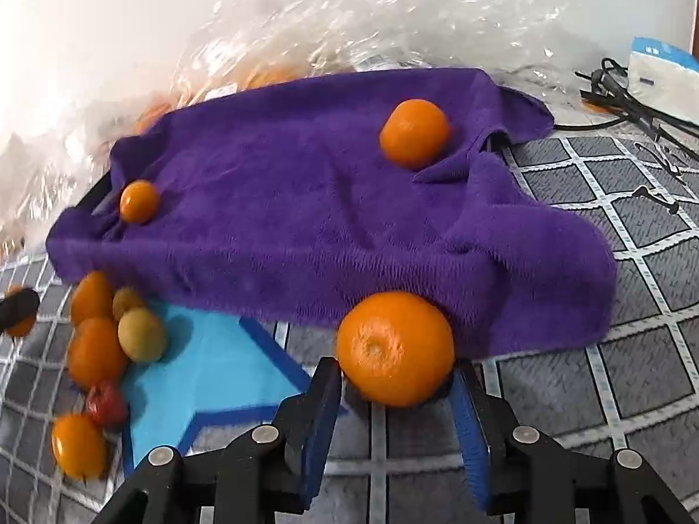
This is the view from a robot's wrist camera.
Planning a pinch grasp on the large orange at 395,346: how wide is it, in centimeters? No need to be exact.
It's about 3 centimeters across.
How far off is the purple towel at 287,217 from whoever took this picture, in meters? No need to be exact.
The purple towel at 287,217 sits about 0.19 meters away.
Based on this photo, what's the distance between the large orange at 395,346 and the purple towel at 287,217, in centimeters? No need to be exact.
Around 13 centimeters.
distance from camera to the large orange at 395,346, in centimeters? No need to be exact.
I'd say 10 centimeters.
